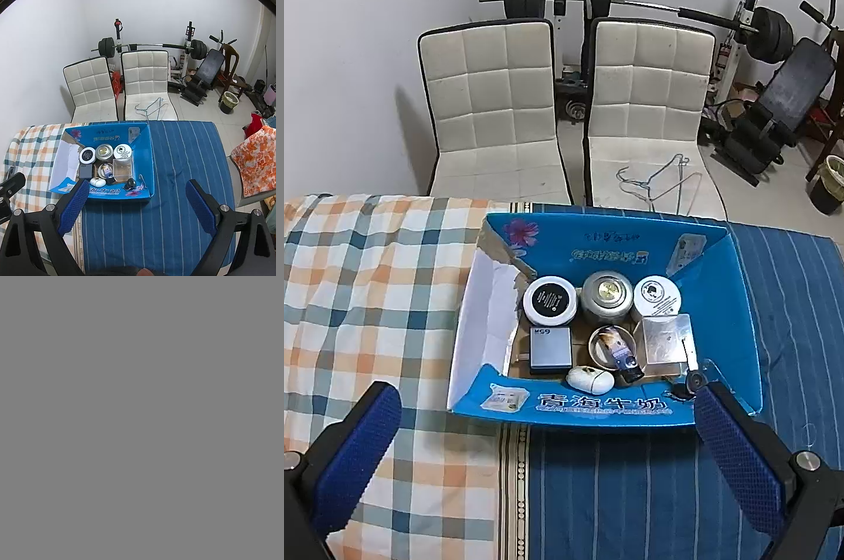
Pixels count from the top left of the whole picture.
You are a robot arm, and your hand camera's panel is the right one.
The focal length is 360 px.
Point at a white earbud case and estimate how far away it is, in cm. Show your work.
Location: (590, 379)
Edges: (566, 374), (613, 385)
Apparent span = sqrt((613 - 566)**2 + (385 - 374)**2) = 48 px
Real span ~ 5.9 cm
Depth = focal length * real span / apparent span = 360 * 5.9 / 48 = 44.2 cm
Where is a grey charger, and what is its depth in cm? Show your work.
Location: (551, 346)
Edges: (551, 328), (551, 372)
Apparent span = 372 - 328 = 44 px
Real span ~ 5.8 cm
Depth = focal length * real span / apparent span = 360 * 5.8 / 44 = 47.5 cm
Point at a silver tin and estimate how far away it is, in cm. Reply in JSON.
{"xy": [606, 297], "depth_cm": 46.5}
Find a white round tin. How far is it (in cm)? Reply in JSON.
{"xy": [656, 297], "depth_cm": 47.4}
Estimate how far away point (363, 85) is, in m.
0.84
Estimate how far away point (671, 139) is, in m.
1.15
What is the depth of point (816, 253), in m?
0.56
